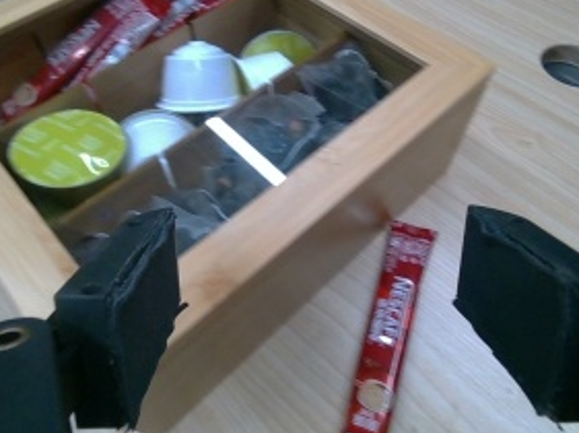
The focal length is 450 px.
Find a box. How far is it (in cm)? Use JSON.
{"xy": [256, 269], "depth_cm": 16.5}
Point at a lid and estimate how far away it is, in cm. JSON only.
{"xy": [69, 147], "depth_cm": 21.8}
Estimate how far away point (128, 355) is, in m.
0.071
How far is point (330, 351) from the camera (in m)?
0.231
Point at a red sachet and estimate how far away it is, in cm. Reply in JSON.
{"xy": [411, 240], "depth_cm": 25.3}
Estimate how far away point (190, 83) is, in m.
0.246
